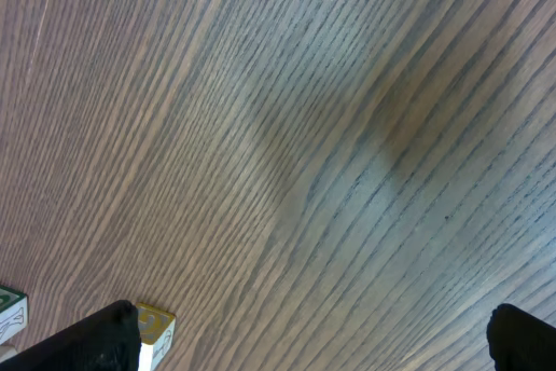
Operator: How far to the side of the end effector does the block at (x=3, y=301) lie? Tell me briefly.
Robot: Probably 238 mm left.
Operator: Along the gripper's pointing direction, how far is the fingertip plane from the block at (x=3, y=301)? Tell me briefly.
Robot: Something like 127 mm.
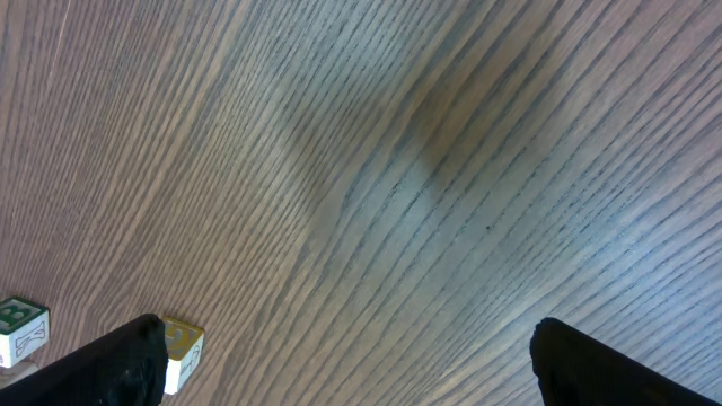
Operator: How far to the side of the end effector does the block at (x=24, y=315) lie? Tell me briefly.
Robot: Probably 238 mm left.
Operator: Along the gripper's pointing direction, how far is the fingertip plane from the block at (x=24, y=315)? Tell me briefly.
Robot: Something like 127 mm.
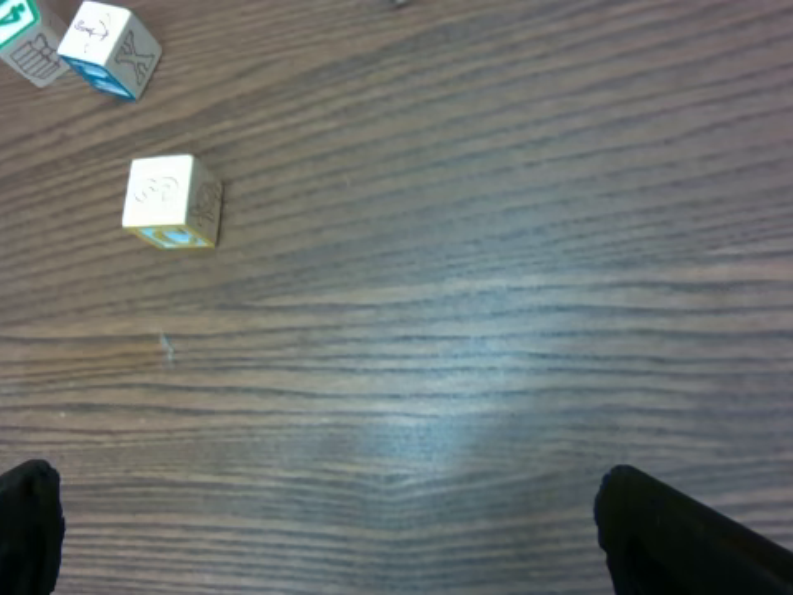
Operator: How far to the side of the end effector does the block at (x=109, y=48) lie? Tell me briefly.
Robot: Probably 108 mm left.
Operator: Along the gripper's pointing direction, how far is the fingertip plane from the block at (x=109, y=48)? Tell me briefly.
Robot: Something like 198 mm.
